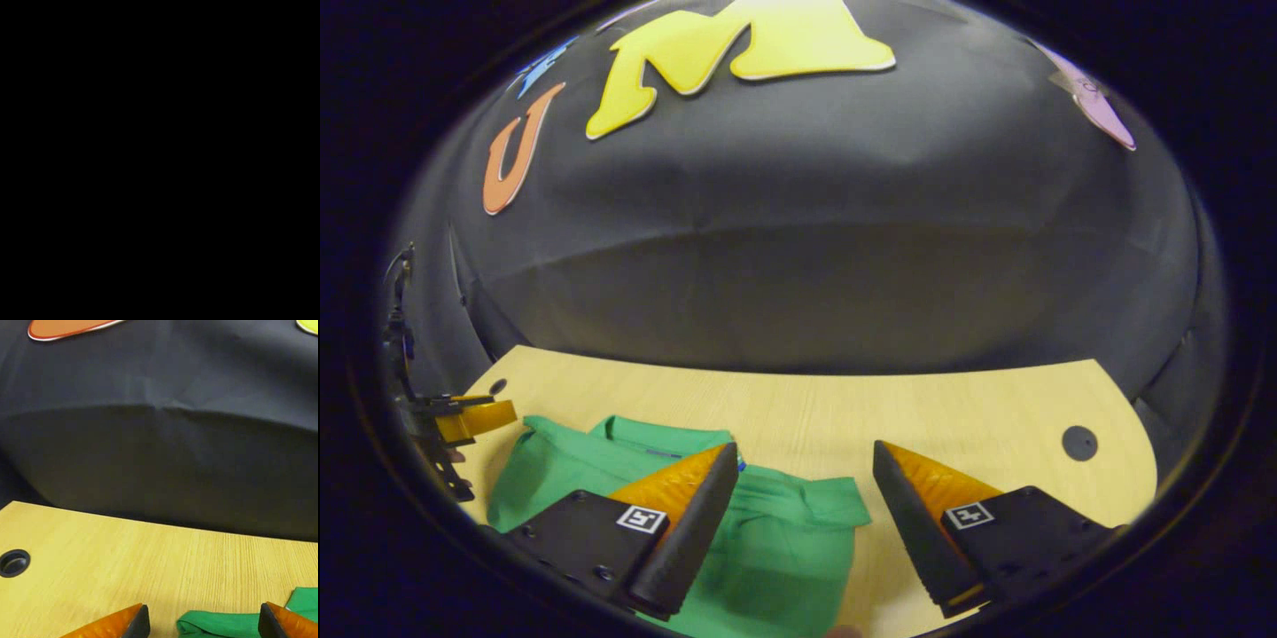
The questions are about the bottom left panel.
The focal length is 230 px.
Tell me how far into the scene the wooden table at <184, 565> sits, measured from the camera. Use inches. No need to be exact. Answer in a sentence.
Along the camera's viewing axis, the wooden table at <184, 565> is 9 inches out.
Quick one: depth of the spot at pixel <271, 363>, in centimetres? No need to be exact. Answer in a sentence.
Seen from the camera, the spot at pixel <271, 363> lies at a depth of 21 centimetres.
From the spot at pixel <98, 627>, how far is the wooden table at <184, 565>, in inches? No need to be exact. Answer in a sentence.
The straight-line distance between the spot at pixel <98, 627> and the wooden table at <184, 565> is 6 inches.
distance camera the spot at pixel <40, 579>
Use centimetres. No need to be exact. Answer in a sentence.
In camera coordinates, the spot at pixel <40, 579> has a depth of 21 centimetres.
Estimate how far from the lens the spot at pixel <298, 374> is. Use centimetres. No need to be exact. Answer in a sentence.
The distance from the camera to the spot at pixel <298, 374> is 20 centimetres.
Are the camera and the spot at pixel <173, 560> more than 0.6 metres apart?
No
